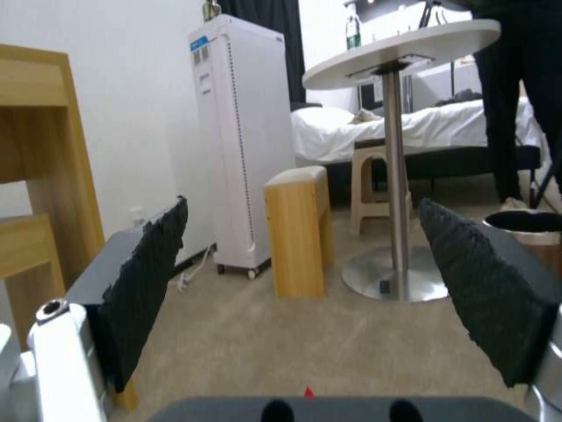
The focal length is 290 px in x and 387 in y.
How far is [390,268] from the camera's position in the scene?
136.7 cm

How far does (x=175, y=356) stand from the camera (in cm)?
106.6

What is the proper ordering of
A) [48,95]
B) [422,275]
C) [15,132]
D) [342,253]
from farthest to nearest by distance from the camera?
[342,253] > [422,275] > [15,132] > [48,95]

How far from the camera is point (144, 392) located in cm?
91.6

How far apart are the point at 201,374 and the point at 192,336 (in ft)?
0.756

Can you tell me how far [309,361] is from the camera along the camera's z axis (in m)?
0.924

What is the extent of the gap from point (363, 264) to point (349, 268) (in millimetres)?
77

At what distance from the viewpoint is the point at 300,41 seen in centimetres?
346.1

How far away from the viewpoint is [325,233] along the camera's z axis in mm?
1410

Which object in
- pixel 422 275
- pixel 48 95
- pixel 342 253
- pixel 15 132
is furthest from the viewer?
pixel 342 253

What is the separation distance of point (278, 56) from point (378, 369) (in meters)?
1.416

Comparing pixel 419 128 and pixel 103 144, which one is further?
pixel 419 128

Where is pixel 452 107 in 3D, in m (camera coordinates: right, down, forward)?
(1.208, -0.547, 1.991)

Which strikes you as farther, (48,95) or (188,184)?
(188,184)

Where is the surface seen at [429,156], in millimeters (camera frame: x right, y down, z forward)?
(1134, -312, 2156)

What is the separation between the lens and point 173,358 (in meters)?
1.054

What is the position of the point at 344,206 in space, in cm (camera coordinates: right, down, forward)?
(57.7, -3.0, 259.4)

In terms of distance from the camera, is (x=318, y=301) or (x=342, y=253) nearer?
(x=318, y=301)

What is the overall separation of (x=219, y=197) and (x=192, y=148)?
0.524 meters

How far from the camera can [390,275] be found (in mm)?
1305

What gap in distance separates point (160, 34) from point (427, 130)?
1.884m

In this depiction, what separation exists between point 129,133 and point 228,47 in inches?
27.04

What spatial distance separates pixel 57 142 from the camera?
0.783 metres
